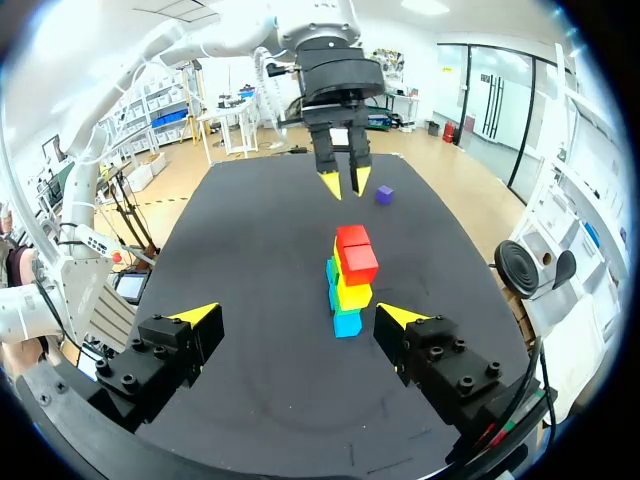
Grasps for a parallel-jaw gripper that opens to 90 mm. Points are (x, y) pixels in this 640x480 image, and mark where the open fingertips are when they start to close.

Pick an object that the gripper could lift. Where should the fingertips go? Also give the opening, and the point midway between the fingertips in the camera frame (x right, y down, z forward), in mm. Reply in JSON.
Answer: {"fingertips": [[321, 247], [385, 284]], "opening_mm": 89, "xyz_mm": [52, 37, 236]}

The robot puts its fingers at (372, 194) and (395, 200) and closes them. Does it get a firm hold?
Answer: Yes

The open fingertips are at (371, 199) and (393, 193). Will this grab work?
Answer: Yes

